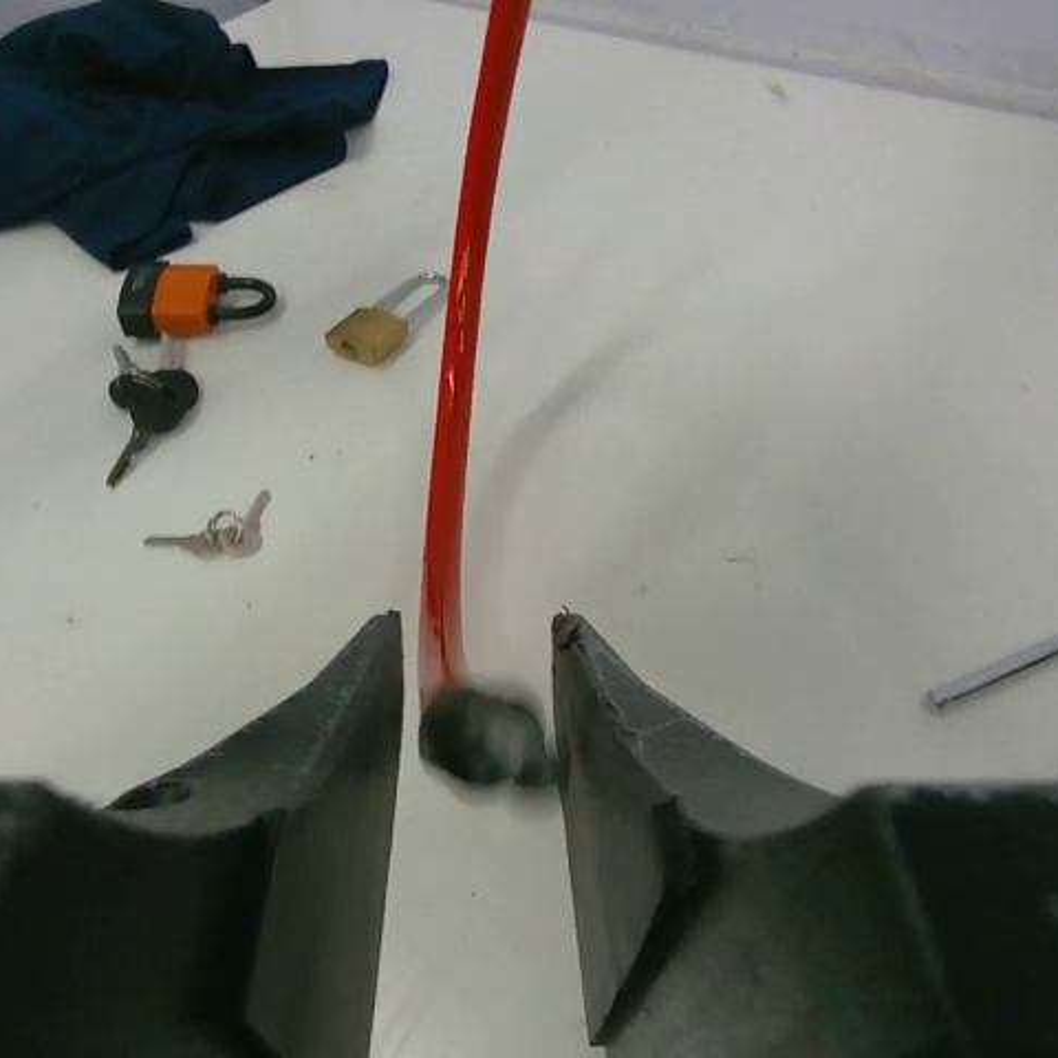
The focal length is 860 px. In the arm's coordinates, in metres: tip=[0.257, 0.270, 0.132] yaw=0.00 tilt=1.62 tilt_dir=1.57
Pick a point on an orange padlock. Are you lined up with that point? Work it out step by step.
Orange padlock: pixel (181, 298)
Going straight down, the gripper lands at: (516, 886)
Error right in the image ≈ -0.153 m
Error up in the image ≈ 0.272 m
Image right, in the arm's axes = (cos(yaw), sin(yaw)) = (cos(0.00), sin(0.00)) = (1.000, 0.000)
Image up, in the arm's axes = (-sin(yaw), cos(yaw)) = (0.000, 1.000)
Move = error right × image right + error up × image up = -0.153 × (1.000, 0.000) + 0.272 × (0.000, 1.000) = (-0.153, 0.272) m
New position = tip + move = (0.257, 0.270) + (-0.153, 0.272) = (0.104, 0.542) m
Length of the move = √((-0.153)² + 0.272²) = 0.312 m
Lined up (within 0.02 m)? 0.312 ≥ 0.02, so no
